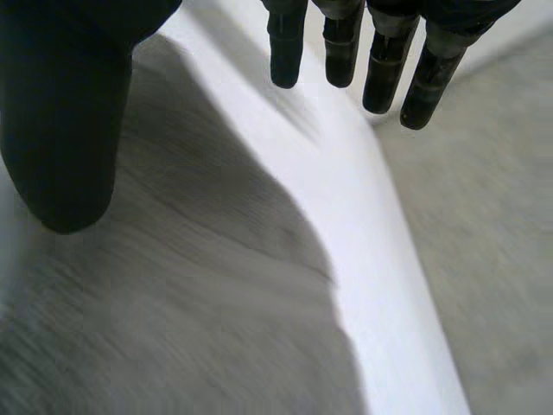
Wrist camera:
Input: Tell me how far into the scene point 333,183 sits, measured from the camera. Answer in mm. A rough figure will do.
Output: 447 mm
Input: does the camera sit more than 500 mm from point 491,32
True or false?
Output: true
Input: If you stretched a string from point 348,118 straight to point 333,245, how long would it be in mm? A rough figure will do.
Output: 403 mm
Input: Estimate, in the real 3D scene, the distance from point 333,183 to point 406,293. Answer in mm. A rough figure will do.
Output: 219 mm
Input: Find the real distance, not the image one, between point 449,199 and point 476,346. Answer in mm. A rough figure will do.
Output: 284 mm
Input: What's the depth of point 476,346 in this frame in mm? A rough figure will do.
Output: 579 mm
